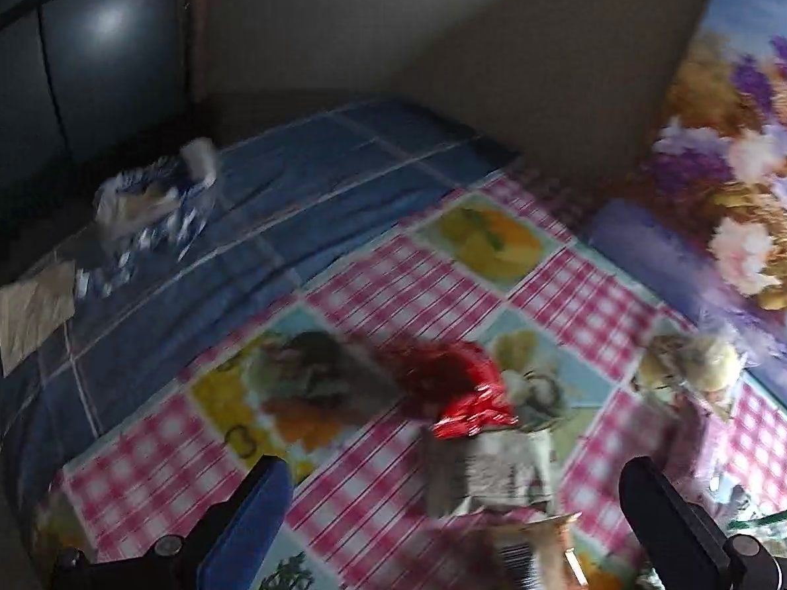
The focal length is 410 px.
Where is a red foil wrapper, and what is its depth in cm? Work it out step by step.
Position in the image: (456, 376)
Endpoints: (425, 402), (491, 359)
Size in pixels = √((491 − 425)² + (402 − 359)²) = 79 px
True size ≈ 5.1 cm
Depth = focal length × true size / size in pixels = 410 × 5.1 / 79 = 26.5 cm
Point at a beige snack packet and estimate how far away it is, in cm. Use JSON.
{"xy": [541, 582], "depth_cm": 19.2}
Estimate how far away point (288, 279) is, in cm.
33.0
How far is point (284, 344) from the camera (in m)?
0.293
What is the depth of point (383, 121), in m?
0.533
